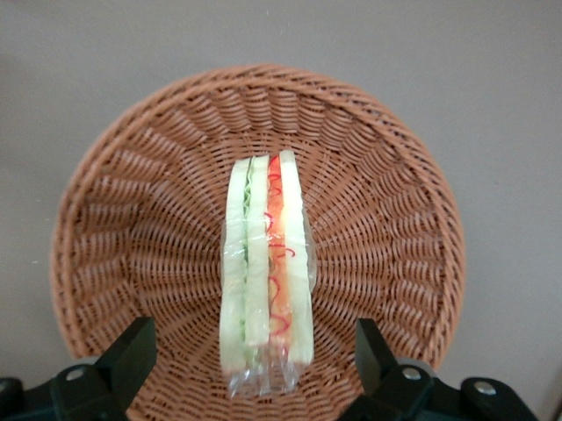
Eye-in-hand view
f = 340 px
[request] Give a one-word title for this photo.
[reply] Lunch
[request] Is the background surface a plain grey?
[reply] Yes, it's plain grey.
[request] Estimate the distance between the camera and pixel x=477, y=212. Give it in meters. Answer in a sentence.
[reply] Pixel x=477, y=212 sits 0.30 m from the camera.
[request] Less than 0.21 m from the camera: is that where pixel x=314, y=197 is? Reply YES or NO.
[reply] NO
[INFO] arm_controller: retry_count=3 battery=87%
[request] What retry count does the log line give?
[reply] The log line gives a retry count of 3.
[request] Less than 0.04 m from the camera: is that where pixel x=355, y=405 is? Reply YES or NO.
[reply] NO
[request] Does the camera see the basket located at x=141, y=227 from a shorter distance than the sandwich located at x=265, y=272? Reply YES or NO.
[reply] NO
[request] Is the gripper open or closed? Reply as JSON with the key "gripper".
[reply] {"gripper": "open"}
